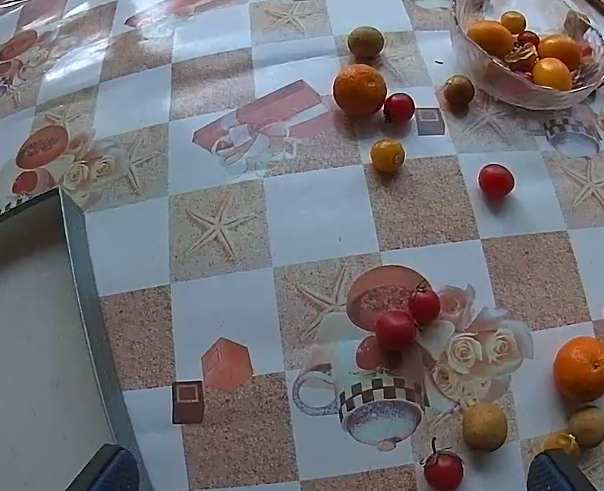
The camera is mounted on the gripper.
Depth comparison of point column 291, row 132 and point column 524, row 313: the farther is point column 291, row 132.
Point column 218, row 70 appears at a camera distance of 353 millimetres.
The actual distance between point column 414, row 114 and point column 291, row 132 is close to 89 millimetres.
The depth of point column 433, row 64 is 342 millimetres.
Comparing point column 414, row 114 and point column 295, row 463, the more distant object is point column 414, row 114.
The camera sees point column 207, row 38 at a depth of 368 millimetres.
